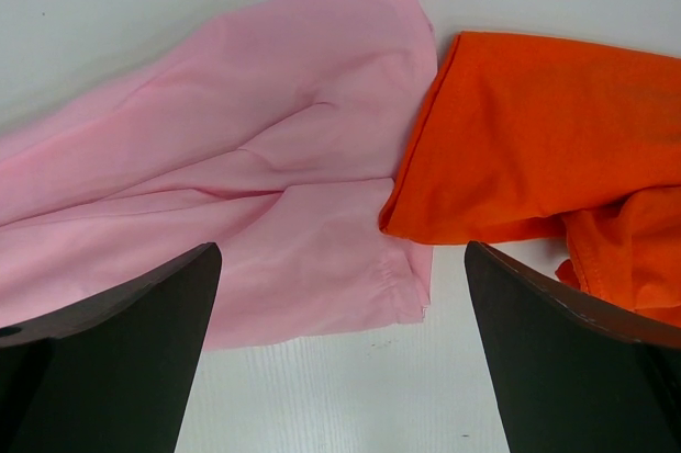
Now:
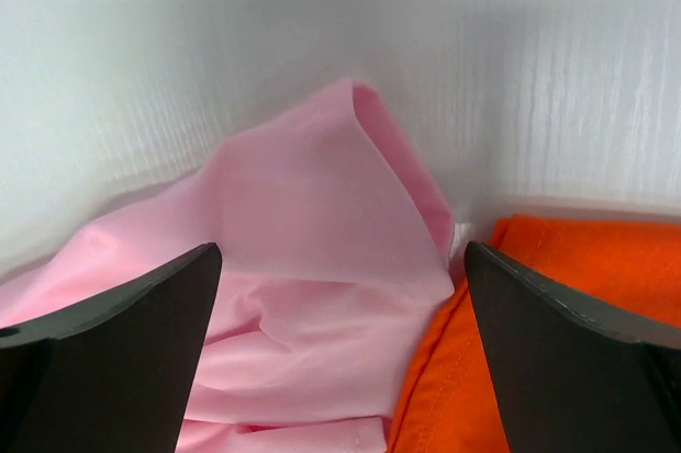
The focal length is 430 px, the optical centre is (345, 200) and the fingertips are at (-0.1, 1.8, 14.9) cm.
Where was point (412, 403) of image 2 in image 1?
[411, 165]
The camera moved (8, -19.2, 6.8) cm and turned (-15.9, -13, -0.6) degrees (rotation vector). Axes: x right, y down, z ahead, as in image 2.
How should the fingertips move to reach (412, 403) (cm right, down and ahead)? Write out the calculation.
In image 1: (411, 165)
Lens distortion: small
With the camera's turn undone = (411, 165) rotated by (15.9, 13, 0.6) degrees = (526, 33)
Parallax in y = 33 - 403 = -370 px
Pixels from centre = 33 - 200 = -167 px
Depth = (focal length * move down - pixels from centre * move ahead) / parallax = (430 * (-19.2) - (-167) * 6.8) / (-370) = (-8256 - (-1135.6)) / (-370) = -7120.4 / (-370) = 19.2 cm
Right of the camera = (x - centre x) * depth / focal length = (412 - 345) * 19.2 / 430 = 3.0 cm
Down from the camera = (y - centre y) * depth / focal length = (403 - 200) * 19.2 / 430 = 9.1 cm
Offset = (right, down, depth) - fingertips = (3.0, 9.1, 19.2) - (-0.1, 1.8, 14.9) = (3.1, 7.3, 4.3) cm
Between the fingers? no
